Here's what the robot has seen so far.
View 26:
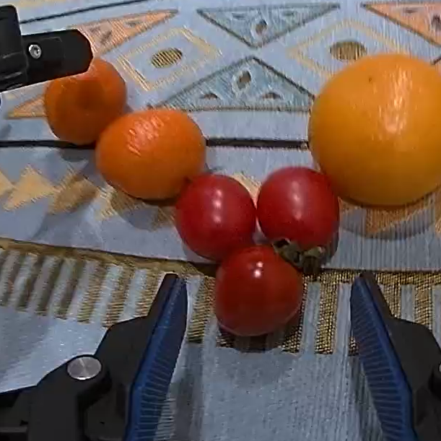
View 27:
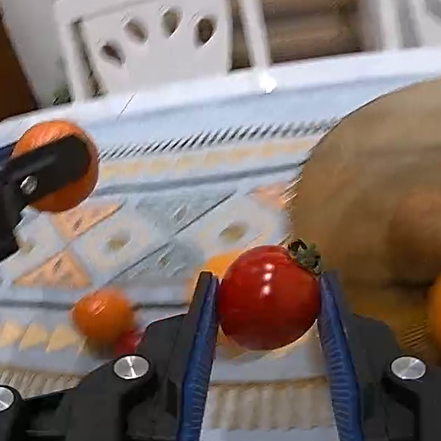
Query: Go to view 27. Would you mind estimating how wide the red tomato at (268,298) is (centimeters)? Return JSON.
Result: {"answer_cm": 2.6}
